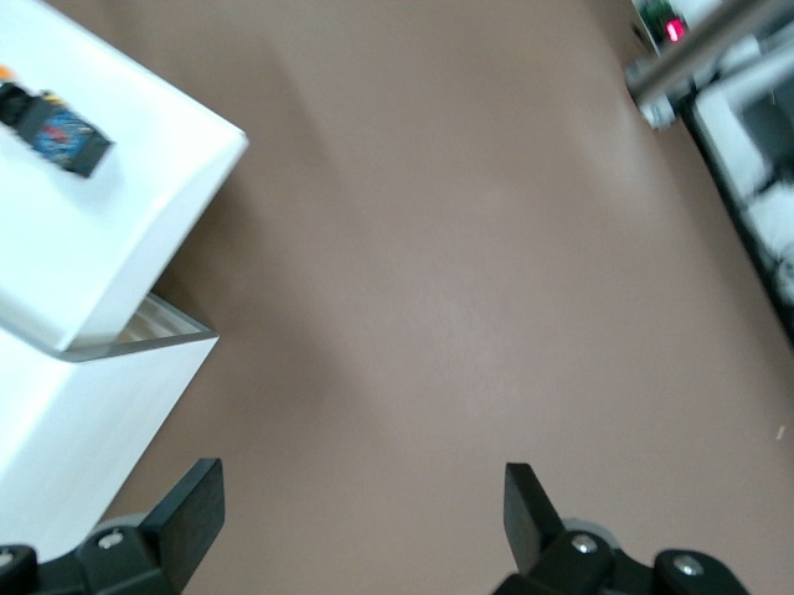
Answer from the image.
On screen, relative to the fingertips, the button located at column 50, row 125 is higher.
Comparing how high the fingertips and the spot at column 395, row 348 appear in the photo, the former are lower.
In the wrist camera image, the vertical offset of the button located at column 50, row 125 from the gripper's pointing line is 6.1 inches up.
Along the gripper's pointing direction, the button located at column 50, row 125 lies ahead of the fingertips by 6.6 inches.
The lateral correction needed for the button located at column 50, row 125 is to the left.
